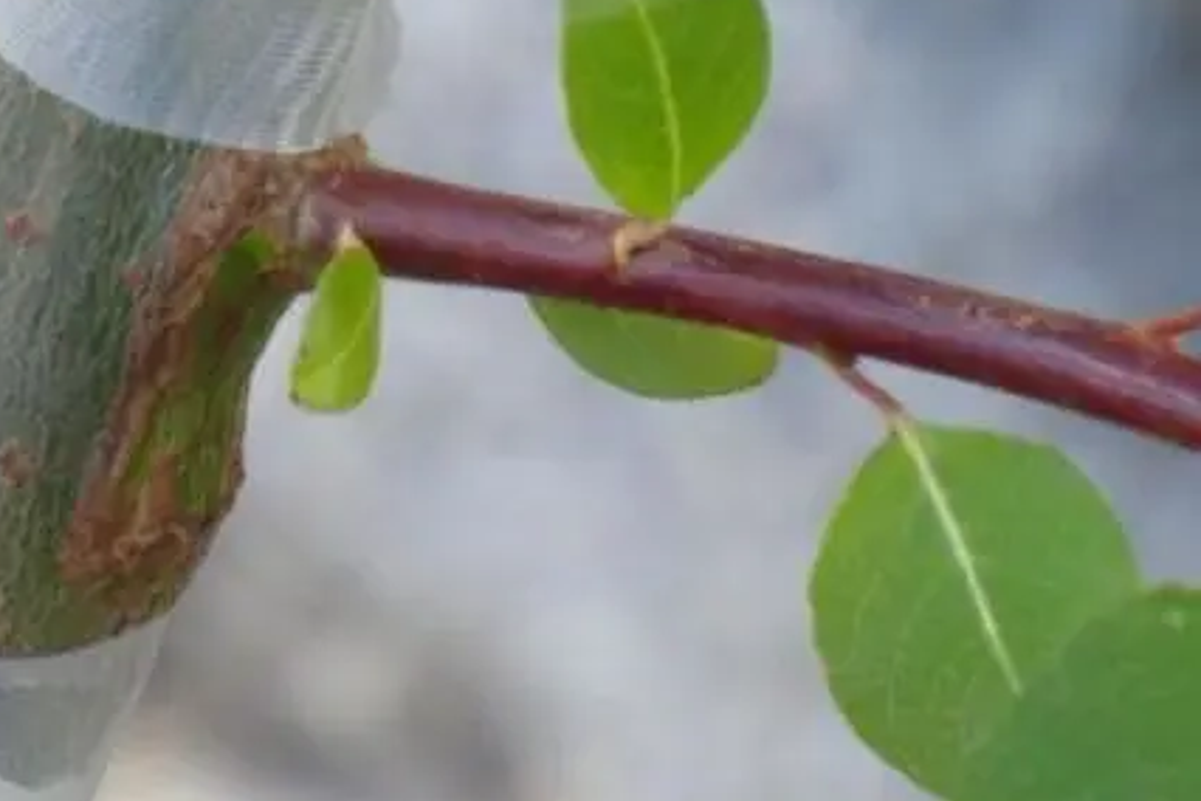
breadth of the green leaf located at 957,588	0.8 inches
the bark wound located at 190,382 length estimate	1.2 inches
